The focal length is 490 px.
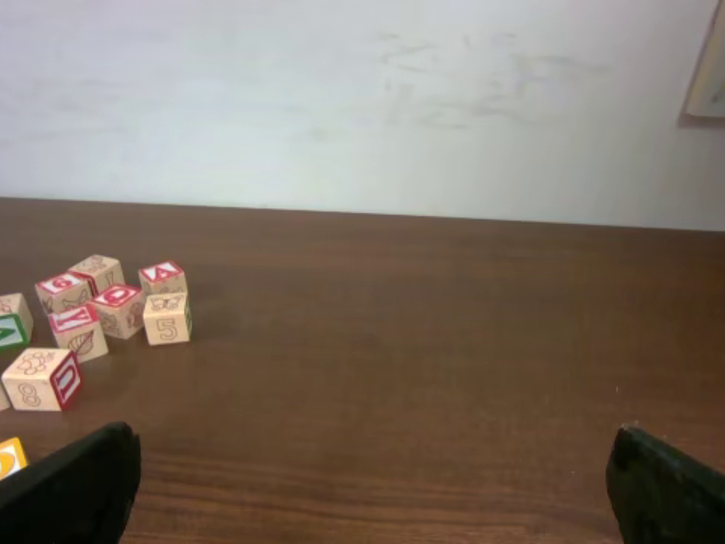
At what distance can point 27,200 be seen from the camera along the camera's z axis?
66.3 centimetres

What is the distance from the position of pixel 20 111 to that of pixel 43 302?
1.119ft

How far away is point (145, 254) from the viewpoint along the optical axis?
0.53m

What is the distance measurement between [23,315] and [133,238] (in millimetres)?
192

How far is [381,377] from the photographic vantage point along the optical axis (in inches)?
14.75

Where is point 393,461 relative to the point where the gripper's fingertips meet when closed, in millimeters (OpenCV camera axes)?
(18, 84, 210)

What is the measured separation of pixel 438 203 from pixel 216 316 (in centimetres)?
33.4

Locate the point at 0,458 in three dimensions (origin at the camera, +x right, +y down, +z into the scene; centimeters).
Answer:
(-19.3, 10.0, 26.3)

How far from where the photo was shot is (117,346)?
398 mm

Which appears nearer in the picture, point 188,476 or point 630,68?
point 188,476

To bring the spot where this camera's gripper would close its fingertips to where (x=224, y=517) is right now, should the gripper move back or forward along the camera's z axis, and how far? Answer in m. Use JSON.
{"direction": "forward", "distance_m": 0.175}

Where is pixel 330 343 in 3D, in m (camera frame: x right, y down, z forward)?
(-0.027, 0.060, 0.409)

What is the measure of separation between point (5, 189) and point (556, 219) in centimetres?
74.1

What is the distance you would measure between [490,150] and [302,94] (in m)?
0.24

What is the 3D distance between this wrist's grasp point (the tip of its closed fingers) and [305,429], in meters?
0.24

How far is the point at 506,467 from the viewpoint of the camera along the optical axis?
0.993 feet

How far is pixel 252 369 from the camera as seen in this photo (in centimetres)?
37.8

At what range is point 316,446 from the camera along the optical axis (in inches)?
12.38

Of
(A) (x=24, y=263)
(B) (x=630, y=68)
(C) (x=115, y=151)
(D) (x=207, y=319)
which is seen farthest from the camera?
(C) (x=115, y=151)

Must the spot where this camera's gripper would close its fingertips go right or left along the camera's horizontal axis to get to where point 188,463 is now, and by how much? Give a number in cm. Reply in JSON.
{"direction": "left", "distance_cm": 10.8}

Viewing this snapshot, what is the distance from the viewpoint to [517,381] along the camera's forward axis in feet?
1.23

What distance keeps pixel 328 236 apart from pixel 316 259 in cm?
6.0

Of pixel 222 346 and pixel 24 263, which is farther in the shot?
pixel 24 263

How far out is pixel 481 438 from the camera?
12.72 inches

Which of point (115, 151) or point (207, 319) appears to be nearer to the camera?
point (207, 319)

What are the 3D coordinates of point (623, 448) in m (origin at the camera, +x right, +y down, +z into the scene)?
(0.048, 0.033, 0.090)

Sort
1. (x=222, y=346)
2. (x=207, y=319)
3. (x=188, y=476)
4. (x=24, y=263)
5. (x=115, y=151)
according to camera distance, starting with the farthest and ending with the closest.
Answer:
(x=115, y=151) > (x=24, y=263) > (x=207, y=319) > (x=222, y=346) > (x=188, y=476)
